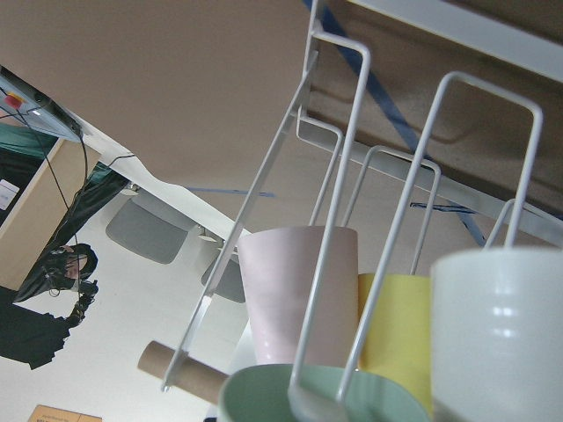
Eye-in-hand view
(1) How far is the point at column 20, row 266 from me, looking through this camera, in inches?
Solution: 38.8
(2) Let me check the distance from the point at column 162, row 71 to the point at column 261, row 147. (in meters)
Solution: 0.099
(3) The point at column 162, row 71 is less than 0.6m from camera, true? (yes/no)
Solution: Yes
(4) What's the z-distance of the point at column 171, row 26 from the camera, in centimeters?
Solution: 24.7
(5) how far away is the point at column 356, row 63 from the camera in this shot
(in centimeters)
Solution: 20.9
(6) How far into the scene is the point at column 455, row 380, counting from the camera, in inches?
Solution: 5.4
